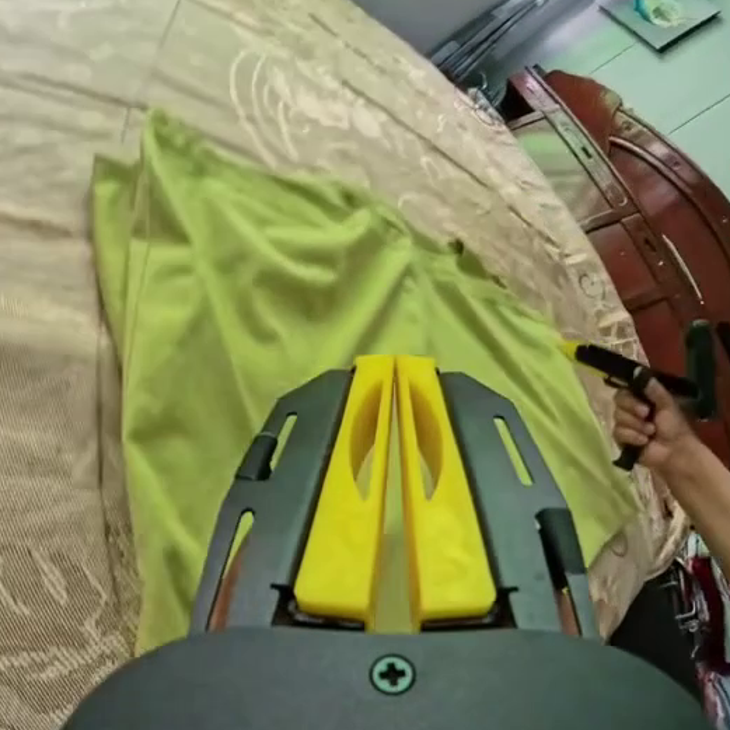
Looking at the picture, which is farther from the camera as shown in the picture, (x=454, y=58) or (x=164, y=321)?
(x=454, y=58)

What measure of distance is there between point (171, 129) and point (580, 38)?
2.782 meters

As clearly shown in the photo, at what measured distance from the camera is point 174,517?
168mm

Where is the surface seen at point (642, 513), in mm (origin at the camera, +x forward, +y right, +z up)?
(694, 599, -324)

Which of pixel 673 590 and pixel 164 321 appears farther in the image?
pixel 673 590

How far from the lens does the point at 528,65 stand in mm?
1984

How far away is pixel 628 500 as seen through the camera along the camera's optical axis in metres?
0.624

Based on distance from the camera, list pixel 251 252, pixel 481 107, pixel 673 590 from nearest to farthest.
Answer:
pixel 251 252, pixel 673 590, pixel 481 107

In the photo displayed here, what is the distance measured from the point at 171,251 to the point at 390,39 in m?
1.490

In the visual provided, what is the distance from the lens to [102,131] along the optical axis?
0.813 feet

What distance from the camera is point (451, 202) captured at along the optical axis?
71.4 centimetres

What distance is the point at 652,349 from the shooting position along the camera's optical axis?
1211 millimetres

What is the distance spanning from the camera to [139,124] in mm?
276

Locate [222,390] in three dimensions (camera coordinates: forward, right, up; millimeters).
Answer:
(228, -85, -15)

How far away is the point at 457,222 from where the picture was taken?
685 millimetres

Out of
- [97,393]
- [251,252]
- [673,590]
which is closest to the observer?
[97,393]

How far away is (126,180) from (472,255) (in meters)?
0.488

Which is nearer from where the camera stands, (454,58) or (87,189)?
(87,189)

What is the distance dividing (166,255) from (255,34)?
542mm

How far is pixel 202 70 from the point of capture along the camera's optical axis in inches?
14.40

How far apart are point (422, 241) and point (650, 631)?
0.788m

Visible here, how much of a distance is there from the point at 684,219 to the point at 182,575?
1962mm

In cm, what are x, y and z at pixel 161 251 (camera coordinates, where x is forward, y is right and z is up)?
(22.2, -12.5, 6.9)
